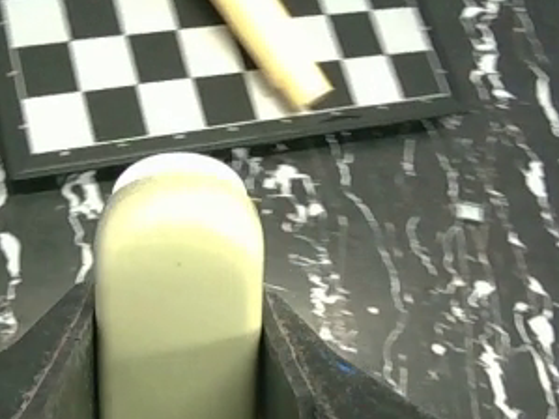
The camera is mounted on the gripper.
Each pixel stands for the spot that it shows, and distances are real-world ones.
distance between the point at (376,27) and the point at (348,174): 110 mm.
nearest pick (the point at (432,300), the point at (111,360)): The point at (111,360).
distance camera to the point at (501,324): 502 mm.
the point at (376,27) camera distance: 527 mm.
